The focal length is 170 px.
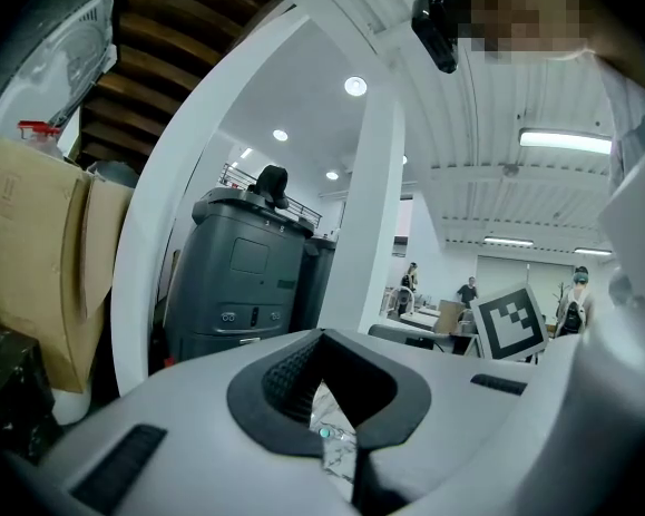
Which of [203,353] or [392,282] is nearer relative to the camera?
[203,353]

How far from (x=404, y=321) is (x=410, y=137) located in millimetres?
2185

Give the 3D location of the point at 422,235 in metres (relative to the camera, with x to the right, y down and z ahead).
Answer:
(3.630, -0.784, 5.551)

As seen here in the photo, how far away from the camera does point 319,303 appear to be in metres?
1.21

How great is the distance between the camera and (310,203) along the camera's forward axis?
7.11 m

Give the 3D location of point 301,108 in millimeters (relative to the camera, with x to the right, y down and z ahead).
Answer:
(-599, -4292, 3821)

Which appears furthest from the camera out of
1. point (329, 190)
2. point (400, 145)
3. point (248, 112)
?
point (329, 190)

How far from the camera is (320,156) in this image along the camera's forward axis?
18.910 feet

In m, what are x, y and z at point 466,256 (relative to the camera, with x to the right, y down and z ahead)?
(4.722, 0.006, 4.577)

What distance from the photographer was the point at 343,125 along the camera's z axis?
13.828ft

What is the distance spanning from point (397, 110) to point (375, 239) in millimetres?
965

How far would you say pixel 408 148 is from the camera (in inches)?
66.85

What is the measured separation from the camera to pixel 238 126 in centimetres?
434.4

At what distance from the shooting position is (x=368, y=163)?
0.90 meters

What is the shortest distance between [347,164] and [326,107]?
253.8 cm

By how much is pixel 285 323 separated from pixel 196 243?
0.57 meters

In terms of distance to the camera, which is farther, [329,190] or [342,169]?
[329,190]

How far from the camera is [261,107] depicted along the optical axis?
3786 millimetres

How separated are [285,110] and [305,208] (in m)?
3.87

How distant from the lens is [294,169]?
243.61 inches

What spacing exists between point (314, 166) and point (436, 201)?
5017 mm

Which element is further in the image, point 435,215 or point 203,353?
point 435,215

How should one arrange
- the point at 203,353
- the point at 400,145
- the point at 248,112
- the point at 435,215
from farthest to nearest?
the point at 248,112 → the point at 435,215 → the point at 400,145 → the point at 203,353
